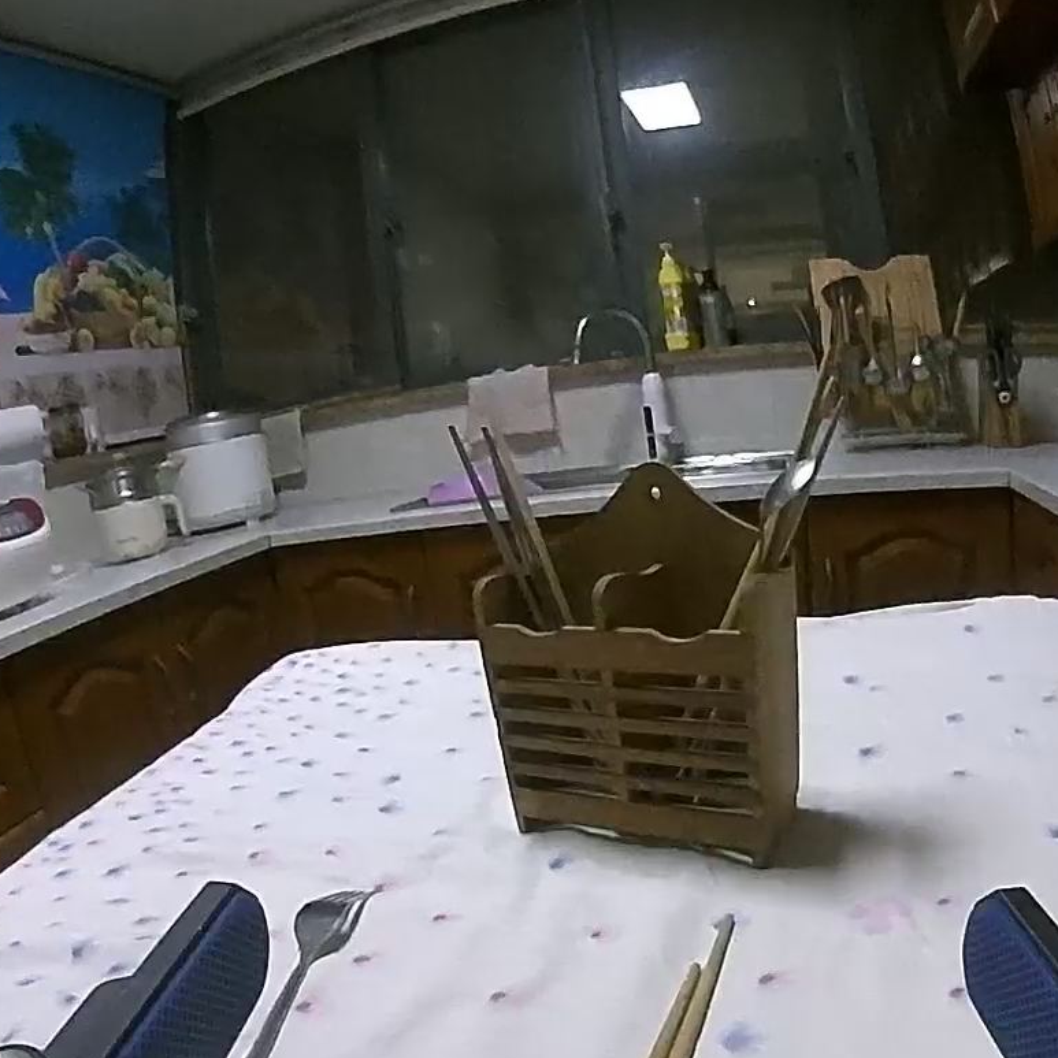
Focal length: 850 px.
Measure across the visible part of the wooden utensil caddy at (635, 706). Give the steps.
True span ≈ 18.9 cm
Edges: (635, 468), (635, 839)
Span in the image = 839 - 468 = 371 px
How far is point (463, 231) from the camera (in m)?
2.050
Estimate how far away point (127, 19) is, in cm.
152.4
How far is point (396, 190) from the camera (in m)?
2.054
